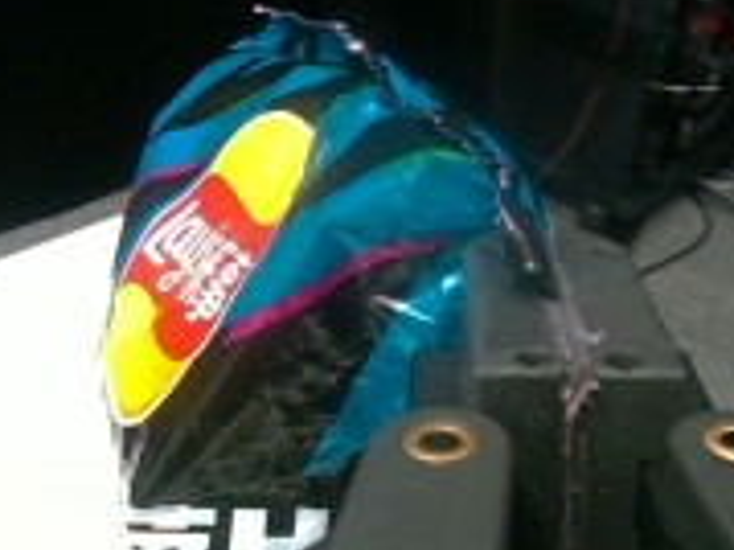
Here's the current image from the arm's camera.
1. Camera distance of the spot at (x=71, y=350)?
58.0 cm or so.
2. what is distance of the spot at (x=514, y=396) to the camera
Roughly 8.0 cm from the viewpoint.
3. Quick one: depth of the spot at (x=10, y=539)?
Somewhere near 46.7 cm.
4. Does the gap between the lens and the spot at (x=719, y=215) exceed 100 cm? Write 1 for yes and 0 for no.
1
